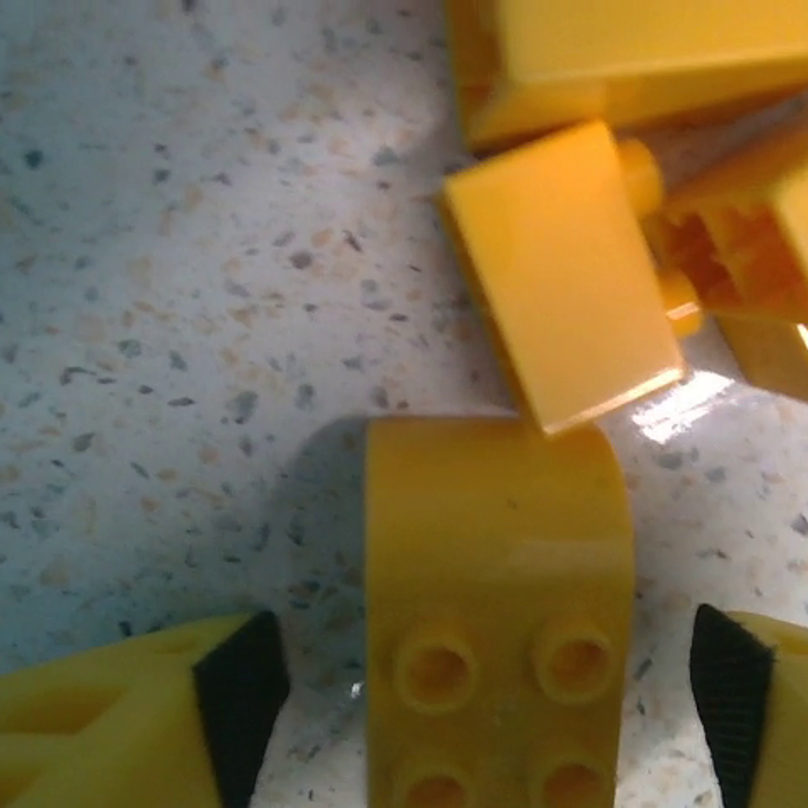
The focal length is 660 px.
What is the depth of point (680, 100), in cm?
6.9
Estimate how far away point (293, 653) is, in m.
0.09
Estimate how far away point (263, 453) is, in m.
0.09
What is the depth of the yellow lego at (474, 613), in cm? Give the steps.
Actual size: about 3.1 cm
Edge pixels: (367, 613), (630, 613)
Apparent size = 630 - 367 = 263 px
Distance = focal length * actual size / apparent size = 660 * 3.1 / 263 = 7.8 cm
